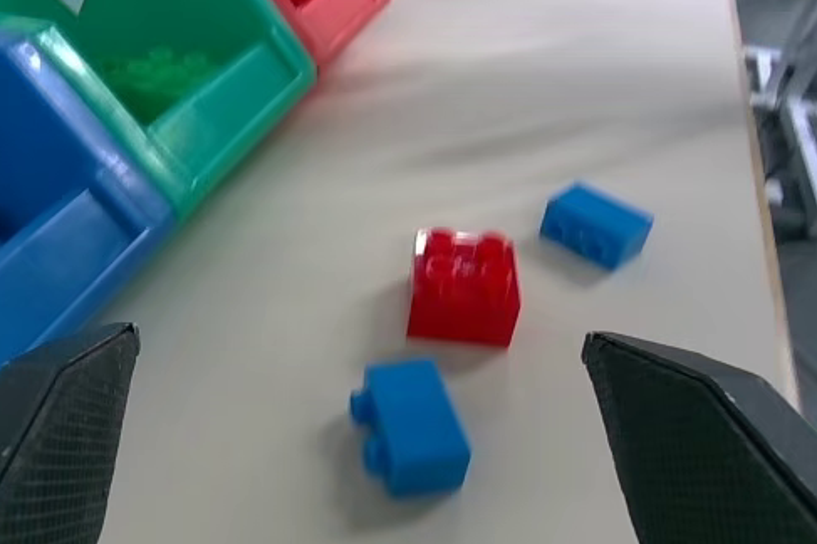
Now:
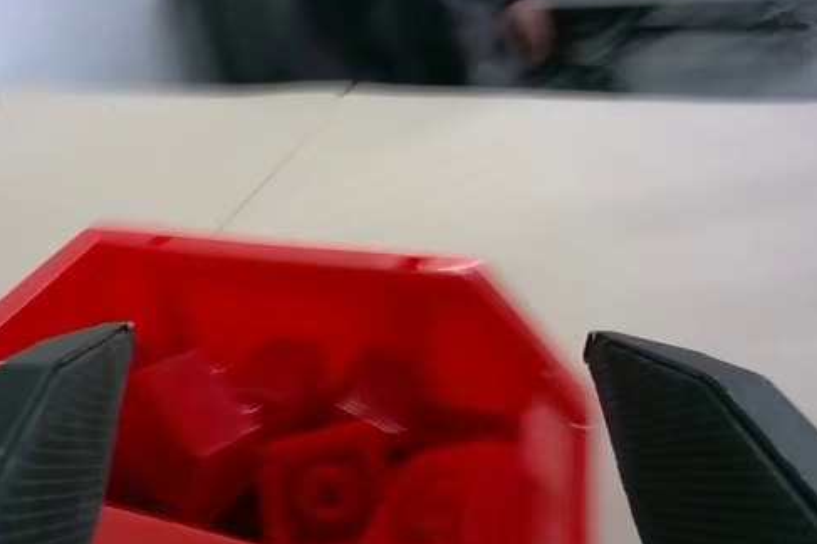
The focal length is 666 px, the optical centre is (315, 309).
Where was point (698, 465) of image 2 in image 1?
on the gripper
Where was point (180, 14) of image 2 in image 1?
out of view
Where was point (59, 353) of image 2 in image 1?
on the gripper
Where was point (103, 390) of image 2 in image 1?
on the gripper
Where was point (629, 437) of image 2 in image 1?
on the gripper
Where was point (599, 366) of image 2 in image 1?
on the gripper
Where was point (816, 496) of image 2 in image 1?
on the gripper
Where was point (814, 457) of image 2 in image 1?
on the gripper
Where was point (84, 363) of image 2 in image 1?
on the gripper
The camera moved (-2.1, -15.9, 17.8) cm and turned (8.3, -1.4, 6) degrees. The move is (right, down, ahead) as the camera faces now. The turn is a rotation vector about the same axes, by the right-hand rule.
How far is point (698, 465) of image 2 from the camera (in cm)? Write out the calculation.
Same point in image 1: it moves with the camera, so can't triangulate
Depth ≈ 7.3 cm
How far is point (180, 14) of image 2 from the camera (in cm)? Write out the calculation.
Same point in image 1: out of view, so can't triangulate
Depth ≈ 90.3 cm
